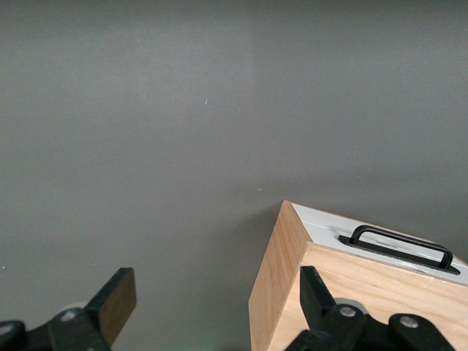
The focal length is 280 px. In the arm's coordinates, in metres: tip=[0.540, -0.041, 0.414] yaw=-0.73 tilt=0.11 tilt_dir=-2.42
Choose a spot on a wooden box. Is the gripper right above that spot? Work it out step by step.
Wooden box: at (390, 285)
Going straight down, the gripper lands at: (233, 169)
Offset right in the image ~ 0.226 m
Offset up in the image ~ -0.139 m
Image right, in the arm's axes = (cos(yaw), sin(yaw)) = (cos(-0.73), sin(-0.73)) = (0.745, -0.667)
Image up, in the arm's axes = (-sin(yaw), cos(yaw)) = (0.667, 0.745)
Move = offset right * image right + offset up * image up = 0.226 * (0.745, -0.667) + (-0.139) * (0.667, 0.745) = (0.076, -0.254) m
Target = tip + move = (0.540, -0.041) + (0.076, -0.254) = (0.616, -0.295) m
Length of the move = sqrt(0.076**2 + (-0.254)**2) = 0.265 m
Lined up (within 0.02 m)? 0.265 >= 0.02, so no
